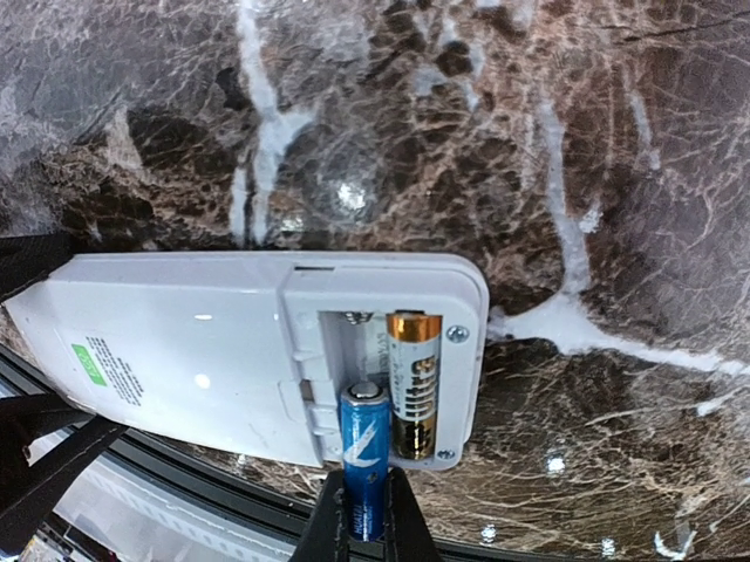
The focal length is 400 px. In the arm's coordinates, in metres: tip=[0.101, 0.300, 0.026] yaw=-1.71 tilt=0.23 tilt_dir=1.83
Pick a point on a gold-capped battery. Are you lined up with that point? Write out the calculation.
Gold-capped battery: at (411, 386)
Going straight down, the gripper lands at: (365, 485)
Error right in the image ≈ 0.009 m
Error up in the image ≈ 0.038 m
Image right, in the arm's axes = (cos(yaw), sin(yaw)) = (cos(-1.71), sin(-1.71)) = (-0.139, -0.990)
Image up, in the arm's axes = (-sin(yaw), cos(yaw)) = (0.990, -0.139)
Move = error right × image right + error up × image up = 0.009 × (-0.139, -0.990) + 0.038 × (0.990, -0.139) = (0.036, -0.014) m
New position = tip + move = (0.101, 0.300) + (0.036, -0.014) = (0.137, 0.286) m
Length of the move = √(0.036² + (-0.014)²) = 0.039 m
Lined up (within 0.02 m)? 0.039 ≥ 0.02, so no
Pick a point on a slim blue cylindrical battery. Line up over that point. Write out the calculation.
Slim blue cylindrical battery: at (366, 451)
Going straight down, the gripper lands at: (365, 485)
Error right in the image ≈ 0.001 m
Error up in the image ≈ 0.020 m
Image right, in the arm's axes = (cos(yaw), sin(yaw)) = (cos(-1.71), sin(-1.71)) = (-0.139, -0.990)
Image up, in the arm's axes = (-sin(yaw), cos(yaw)) = (0.990, -0.139)
Move = error right × image right + error up × image up = 0.001 × (-0.139, -0.990) + 0.020 × (0.990, -0.139) = (0.020, -0.004) m
New position = tip + move = (0.101, 0.300) + (0.020, -0.004) = (0.121, 0.296) m
Length of the move = √(0.020² + (-0.004)²) = 0.02040 m
Lined up to begin with (within 0.02 m)? 0.02040 ≥ 0.02, so no
